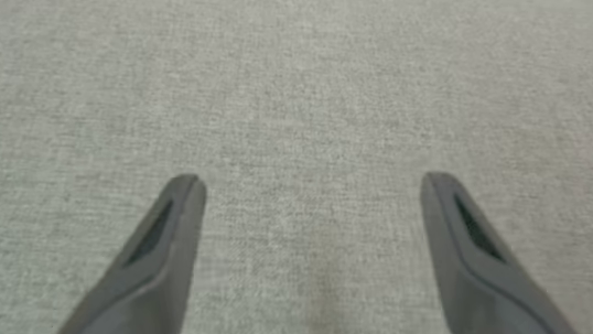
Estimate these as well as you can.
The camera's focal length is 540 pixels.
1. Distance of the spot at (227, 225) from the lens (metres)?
Somewhere near 0.157m.
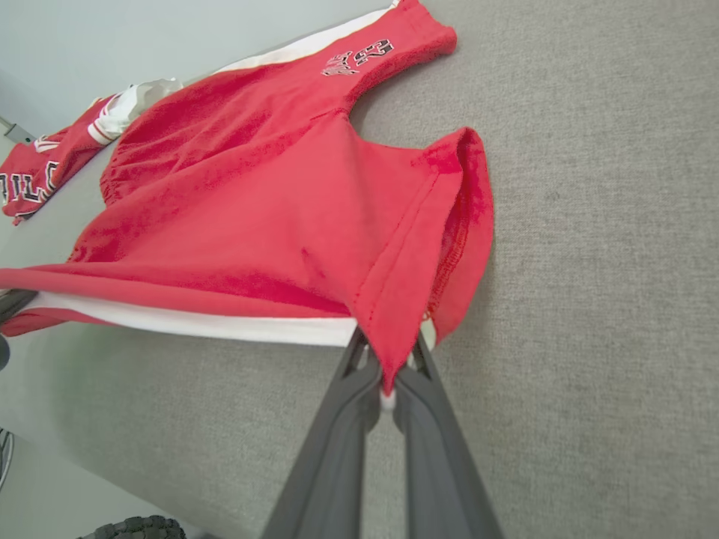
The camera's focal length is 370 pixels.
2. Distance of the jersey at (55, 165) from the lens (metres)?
Somewhere near 0.500m.
